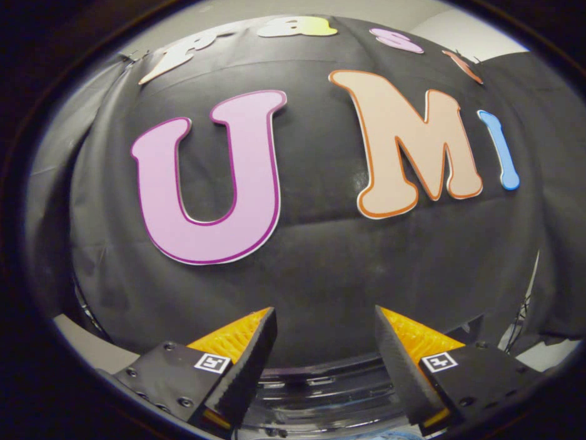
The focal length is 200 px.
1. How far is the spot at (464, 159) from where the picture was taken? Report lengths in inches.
11 in.
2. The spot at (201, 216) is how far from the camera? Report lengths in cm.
30 cm.
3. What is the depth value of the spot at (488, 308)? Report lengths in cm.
28 cm.
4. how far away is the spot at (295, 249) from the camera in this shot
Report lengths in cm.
29 cm.
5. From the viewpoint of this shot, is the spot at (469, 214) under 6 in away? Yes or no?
No.
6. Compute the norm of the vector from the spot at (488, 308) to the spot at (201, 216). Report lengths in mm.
668 mm.
